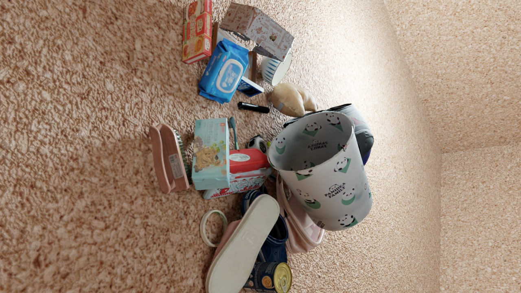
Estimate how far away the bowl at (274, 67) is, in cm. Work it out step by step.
Endpoints: (291, 53), (265, 81)
Real size: about 11.8 cm
Apparent size = sqrt((291 - 265)^2 + (81 - 53)^2) = 38 px
Focal length: about 370 px
Distance = focal length * real size / apparent size = 370 * 11.8 / 38 = 114.9 cm
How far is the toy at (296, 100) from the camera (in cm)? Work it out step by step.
Endpoints: (272, 91), (317, 110)
Real size: about 16.1 cm
Apparent size = sqrt((317 - 272)^2 + (110 - 91)^2) = 49 px
Distance = focal length * real size / apparent size = 370 * 16.1 / 49 = 121.6 cm
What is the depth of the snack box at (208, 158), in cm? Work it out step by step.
Endpoints: (210, 118), (211, 189)
Real size: about 15.7 cm
Apparent size = sqrt((211 - 210)^2 + (189 - 118)^2) = 71 px
Distance = focal length * real size / apparent size = 370 * 15.7 / 71 = 81.8 cm
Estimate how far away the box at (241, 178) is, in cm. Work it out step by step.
Endpoints: (205, 190), (267, 177)
Real size: about 15.9 cm
Apparent size = sqrt((267 - 205)^2 + (190 - 177)^2) = 63 px
Distance = focal length * real size / apparent size = 370 * 15.9 / 63 = 93.4 cm
